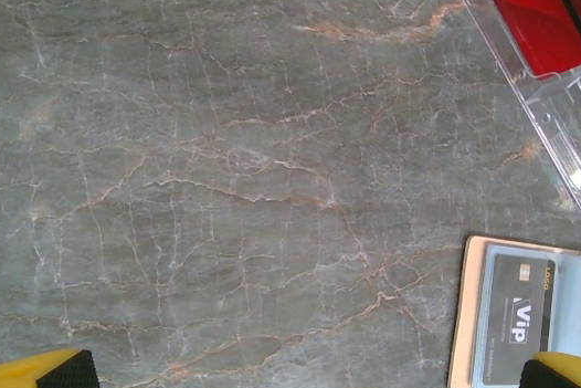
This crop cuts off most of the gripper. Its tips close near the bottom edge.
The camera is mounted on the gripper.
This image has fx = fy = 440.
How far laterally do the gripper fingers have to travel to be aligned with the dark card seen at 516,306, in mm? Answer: Right 140 millimetres
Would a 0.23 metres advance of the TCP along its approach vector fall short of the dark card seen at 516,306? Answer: No
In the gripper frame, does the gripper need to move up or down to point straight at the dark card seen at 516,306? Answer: Down
